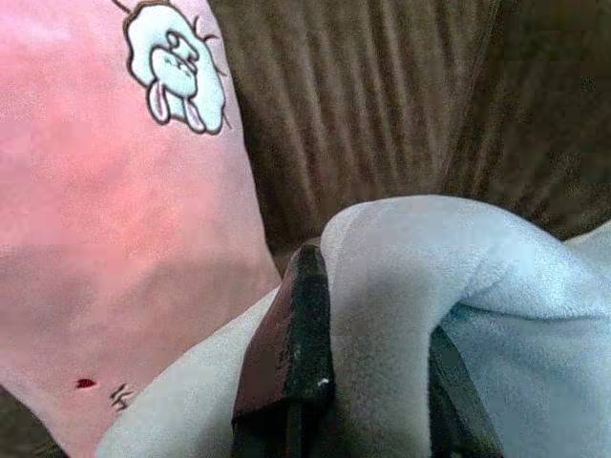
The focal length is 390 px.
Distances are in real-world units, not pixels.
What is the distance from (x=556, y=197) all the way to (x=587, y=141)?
0.236ft

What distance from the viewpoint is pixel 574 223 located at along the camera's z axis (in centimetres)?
46.2

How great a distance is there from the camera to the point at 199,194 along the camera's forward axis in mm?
285

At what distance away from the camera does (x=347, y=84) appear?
46.1cm

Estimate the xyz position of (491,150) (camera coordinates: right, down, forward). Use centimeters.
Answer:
(23.1, -9.9, 48.7)

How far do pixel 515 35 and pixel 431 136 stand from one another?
0.139 m

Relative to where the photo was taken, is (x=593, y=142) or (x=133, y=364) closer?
(x=133, y=364)

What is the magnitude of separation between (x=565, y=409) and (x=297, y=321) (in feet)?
0.206

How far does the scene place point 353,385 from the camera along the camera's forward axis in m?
0.058

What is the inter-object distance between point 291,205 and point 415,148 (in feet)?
0.585

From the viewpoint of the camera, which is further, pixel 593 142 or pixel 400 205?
pixel 593 142

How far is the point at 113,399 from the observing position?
0.944ft

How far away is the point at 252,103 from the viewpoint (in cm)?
44.4

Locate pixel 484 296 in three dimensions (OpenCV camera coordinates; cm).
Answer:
(3.4, 1.3, 7.4)

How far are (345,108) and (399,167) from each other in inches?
4.39

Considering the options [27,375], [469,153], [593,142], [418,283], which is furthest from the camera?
[469,153]

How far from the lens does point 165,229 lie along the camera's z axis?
10.61 inches

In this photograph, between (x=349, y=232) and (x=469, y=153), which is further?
(x=469, y=153)

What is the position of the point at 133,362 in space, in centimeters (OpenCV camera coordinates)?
(-12.7, 9.8, 28.4)

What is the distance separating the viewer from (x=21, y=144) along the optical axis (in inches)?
7.90

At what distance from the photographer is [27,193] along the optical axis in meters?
0.209

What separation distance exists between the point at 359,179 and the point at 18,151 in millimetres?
388

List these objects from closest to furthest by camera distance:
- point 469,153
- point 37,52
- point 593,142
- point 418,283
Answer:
point 418,283 → point 37,52 → point 593,142 → point 469,153
